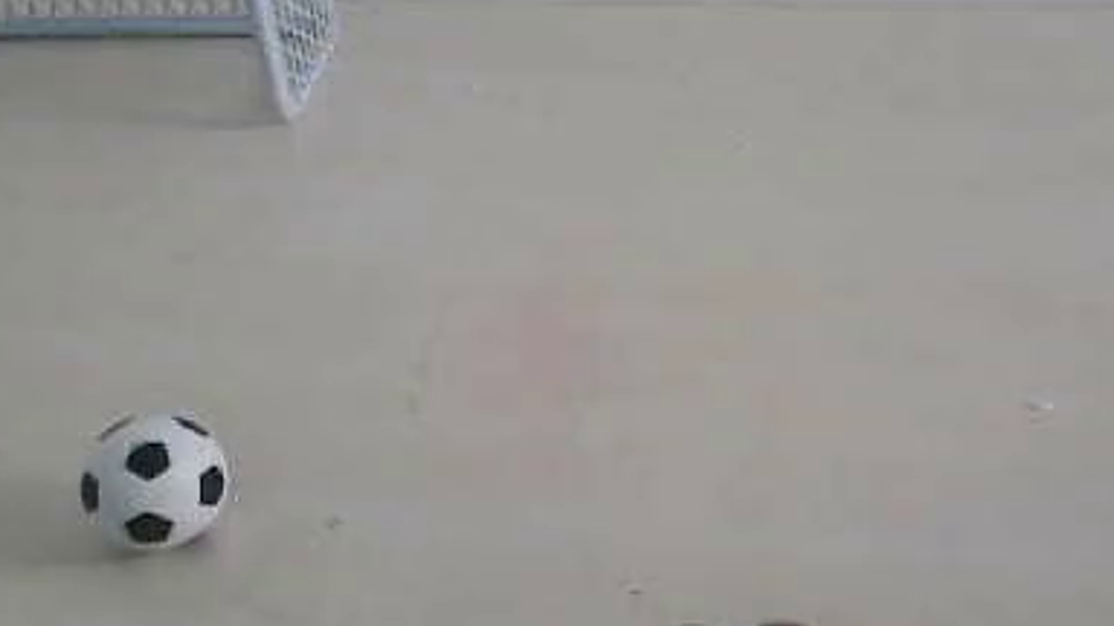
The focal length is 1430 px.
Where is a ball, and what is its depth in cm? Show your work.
Location: (155, 482)
Endpoints: (155, 415), (155, 549)
Apparent size = 549 - 415 = 134 px
Actual size ≈ 3.5 cm
Depth = focal length × actual size / apparent size = 1430 × 3.5 / 134 = 37.4 cm
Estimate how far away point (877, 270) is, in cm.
48.9
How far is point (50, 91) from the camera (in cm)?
61.2
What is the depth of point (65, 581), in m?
0.377
